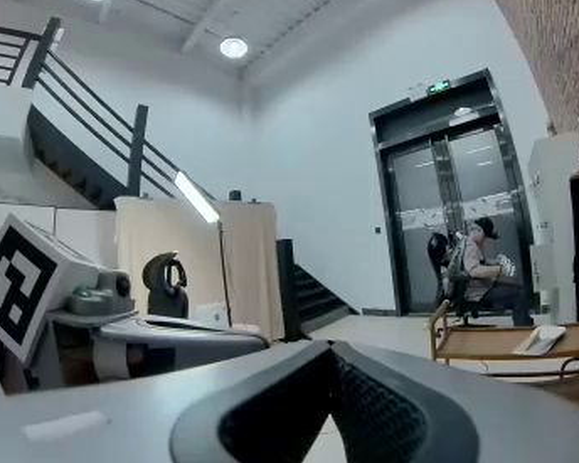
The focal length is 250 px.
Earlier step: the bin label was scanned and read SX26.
Operator: Give me the depth of the point at pixel column 542, row 339. No need to be exact.
Robot: ~2 feet
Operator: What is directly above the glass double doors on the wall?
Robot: A green lit sign
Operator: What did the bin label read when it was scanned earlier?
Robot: The bin label read SX26.
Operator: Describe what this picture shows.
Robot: A wide view of a high white room with staircases, glass double doors and a seated person in a cap, seen past a gripper's dark fingers over a grey surface.
